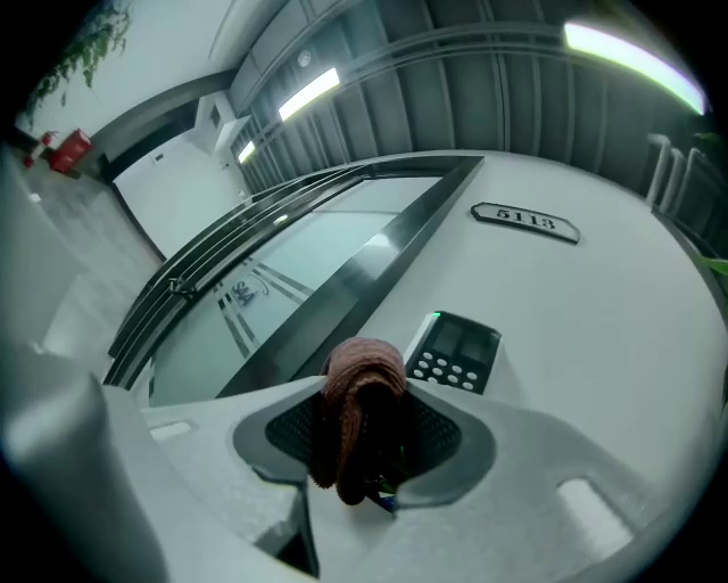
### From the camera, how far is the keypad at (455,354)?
About 13.8cm.

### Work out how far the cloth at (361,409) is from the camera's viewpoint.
About 8.2cm.

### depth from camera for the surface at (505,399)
About 12.2cm.

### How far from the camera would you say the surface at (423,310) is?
About 22.1cm.

